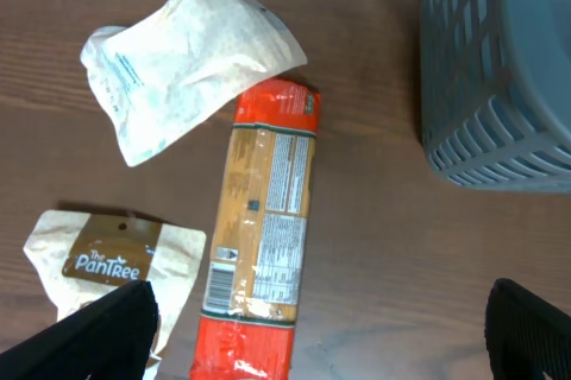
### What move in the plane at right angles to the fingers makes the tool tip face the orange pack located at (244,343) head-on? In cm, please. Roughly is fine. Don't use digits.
left: six centimetres and down: twenty-two centimetres

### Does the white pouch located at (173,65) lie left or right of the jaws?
left

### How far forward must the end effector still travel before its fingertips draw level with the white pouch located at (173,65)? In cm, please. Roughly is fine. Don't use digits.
thirty-two centimetres

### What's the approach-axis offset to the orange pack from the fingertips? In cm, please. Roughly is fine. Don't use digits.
seventeen centimetres

